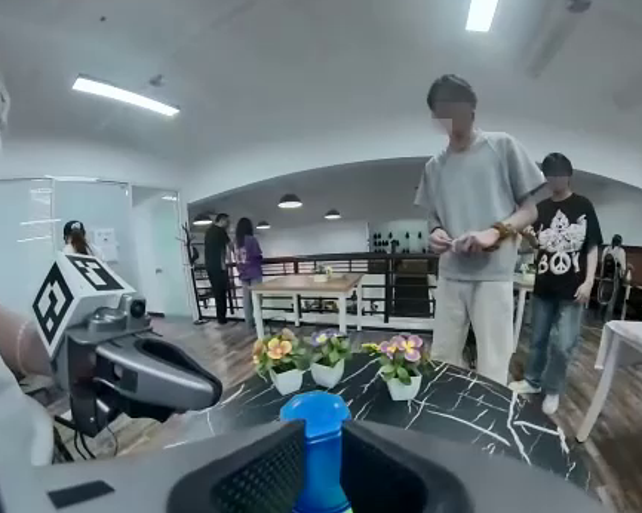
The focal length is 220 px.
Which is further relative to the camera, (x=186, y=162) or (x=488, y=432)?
(x=186, y=162)

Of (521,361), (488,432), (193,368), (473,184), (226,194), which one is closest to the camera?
(193,368)

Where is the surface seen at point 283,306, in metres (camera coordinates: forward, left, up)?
(3.281, 0.562, -0.734)

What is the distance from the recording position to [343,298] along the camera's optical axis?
1.882 m

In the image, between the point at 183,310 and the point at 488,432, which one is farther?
the point at 183,310

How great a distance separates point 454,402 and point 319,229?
4530 mm

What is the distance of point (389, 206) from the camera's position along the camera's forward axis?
4342mm

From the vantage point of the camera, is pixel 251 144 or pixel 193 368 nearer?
pixel 193 368

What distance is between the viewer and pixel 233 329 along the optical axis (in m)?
2.977

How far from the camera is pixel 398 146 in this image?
2.448m

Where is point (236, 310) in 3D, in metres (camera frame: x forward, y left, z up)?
(3.472, 1.394, -0.846)

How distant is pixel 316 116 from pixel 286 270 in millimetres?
2047

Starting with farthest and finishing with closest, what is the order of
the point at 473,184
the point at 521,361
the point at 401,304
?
the point at 401,304
the point at 521,361
the point at 473,184

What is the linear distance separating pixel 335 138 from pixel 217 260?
222.1 centimetres

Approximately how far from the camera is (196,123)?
315.6 centimetres

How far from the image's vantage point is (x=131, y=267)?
111.89 inches

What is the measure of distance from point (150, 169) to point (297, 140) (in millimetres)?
2236

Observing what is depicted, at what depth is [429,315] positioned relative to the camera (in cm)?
278.5

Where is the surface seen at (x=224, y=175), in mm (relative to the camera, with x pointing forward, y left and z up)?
(3203, 1394, 1224)

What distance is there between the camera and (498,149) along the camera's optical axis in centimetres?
68.7

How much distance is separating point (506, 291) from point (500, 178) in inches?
16.83

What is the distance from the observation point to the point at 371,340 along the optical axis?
7.684ft

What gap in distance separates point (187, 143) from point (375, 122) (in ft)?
9.362
